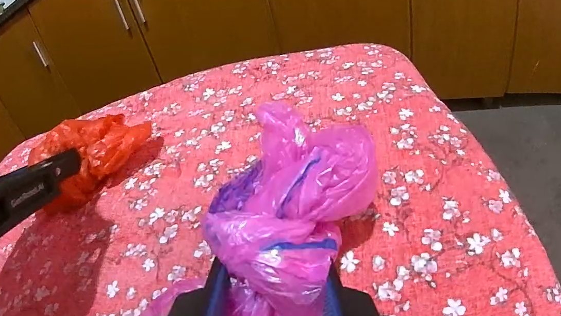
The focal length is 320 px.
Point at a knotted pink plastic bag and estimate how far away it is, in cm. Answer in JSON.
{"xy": [268, 224], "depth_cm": 10.9}
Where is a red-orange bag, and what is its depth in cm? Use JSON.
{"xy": [105, 142], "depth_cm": 20.5}
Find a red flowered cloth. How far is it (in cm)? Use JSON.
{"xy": [446, 252], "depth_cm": 13.2}
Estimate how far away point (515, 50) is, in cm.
72.6
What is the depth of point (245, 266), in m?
0.103
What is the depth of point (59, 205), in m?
0.206
